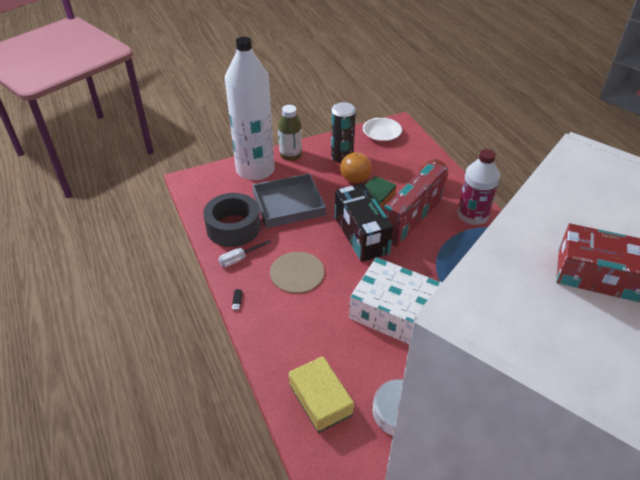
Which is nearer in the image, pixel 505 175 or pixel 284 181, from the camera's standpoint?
pixel 284 181

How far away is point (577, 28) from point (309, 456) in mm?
3189

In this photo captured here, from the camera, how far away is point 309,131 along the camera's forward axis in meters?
2.650

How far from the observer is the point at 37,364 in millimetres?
1808

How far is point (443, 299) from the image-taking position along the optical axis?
21.91 inches

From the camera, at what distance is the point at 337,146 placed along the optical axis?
136.7cm

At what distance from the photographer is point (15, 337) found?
73.90 inches

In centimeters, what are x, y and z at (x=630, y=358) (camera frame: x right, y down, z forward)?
(26.1, 10.0, 51.2)

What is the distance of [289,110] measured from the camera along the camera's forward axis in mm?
1334

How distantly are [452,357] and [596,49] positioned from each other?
3.151 metres

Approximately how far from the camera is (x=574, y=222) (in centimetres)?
62.9

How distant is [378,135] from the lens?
1473mm

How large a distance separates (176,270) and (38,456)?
2.324 feet

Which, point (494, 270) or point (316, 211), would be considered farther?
point (316, 211)

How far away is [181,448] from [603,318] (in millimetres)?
1340

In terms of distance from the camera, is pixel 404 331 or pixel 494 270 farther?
pixel 404 331

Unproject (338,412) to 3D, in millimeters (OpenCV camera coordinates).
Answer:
(28, 260, 919)
